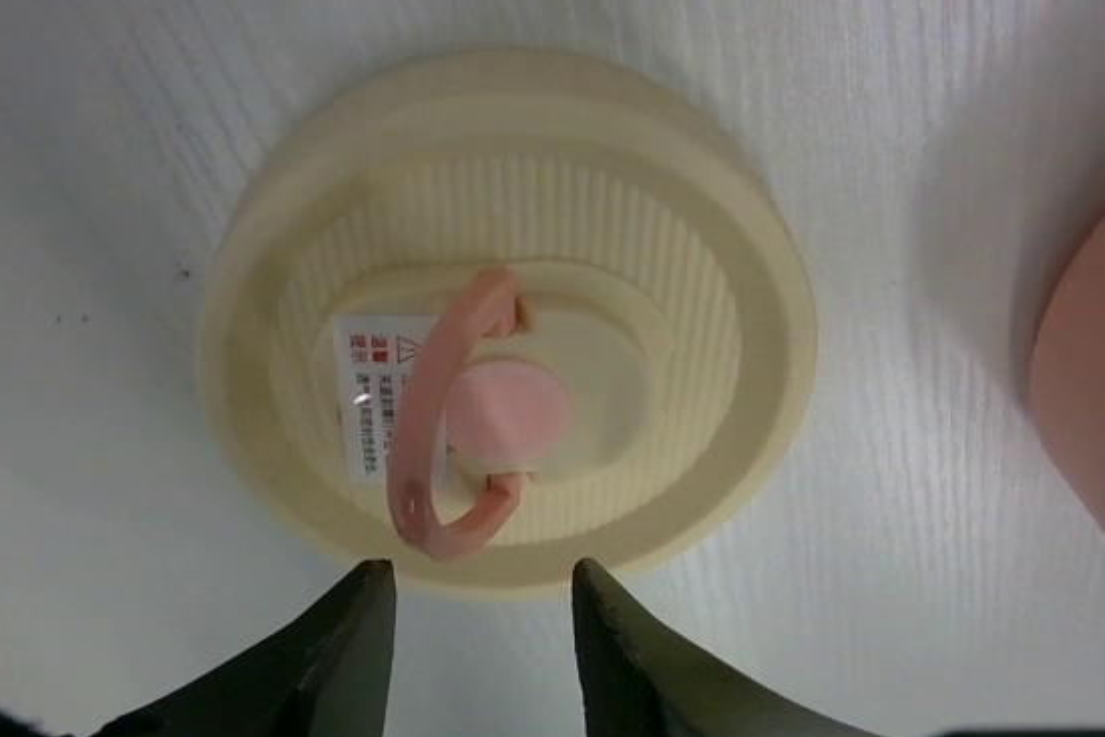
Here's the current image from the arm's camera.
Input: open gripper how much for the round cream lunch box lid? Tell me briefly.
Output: Around 110mm, I'd say.
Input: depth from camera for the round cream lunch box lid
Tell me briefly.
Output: Maybe 125mm.
